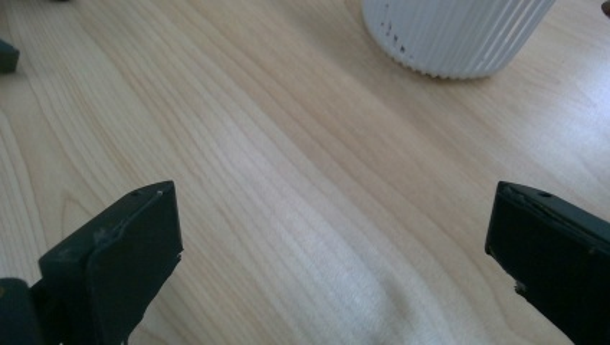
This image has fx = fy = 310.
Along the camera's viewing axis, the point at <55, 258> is 2.1 in out.
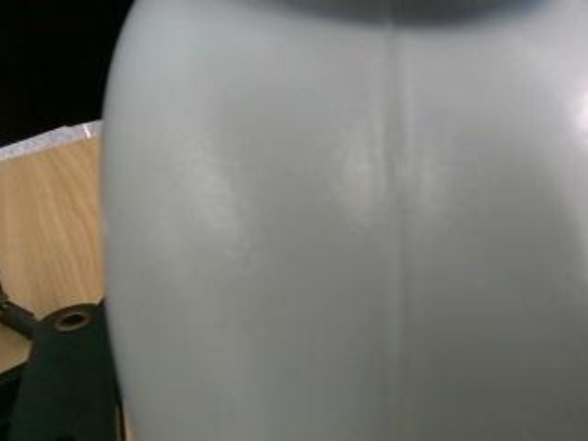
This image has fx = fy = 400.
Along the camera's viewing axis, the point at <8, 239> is 15.2 in out.
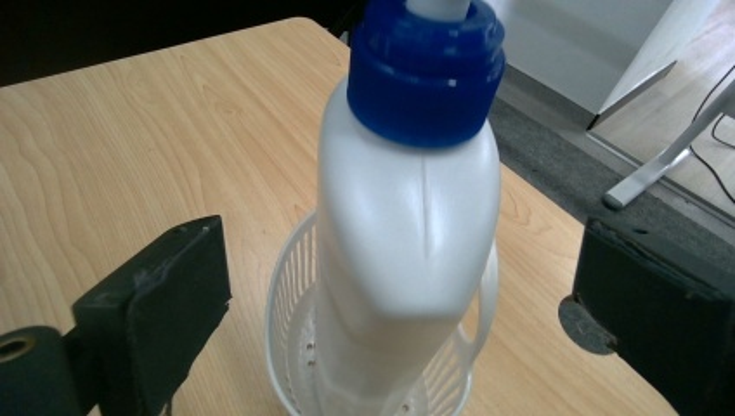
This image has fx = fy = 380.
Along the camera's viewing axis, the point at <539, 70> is 58.1 in out.
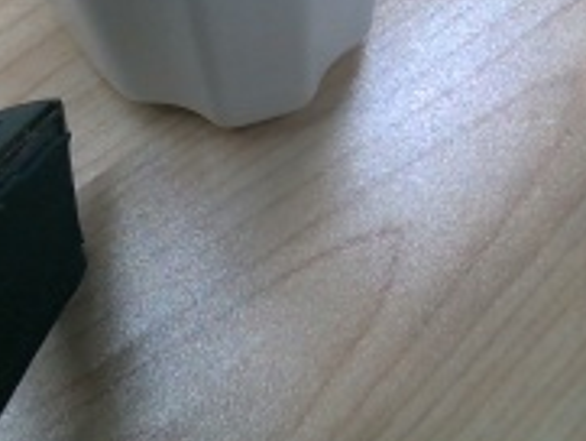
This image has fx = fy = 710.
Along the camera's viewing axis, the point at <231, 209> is 4.2 in out.
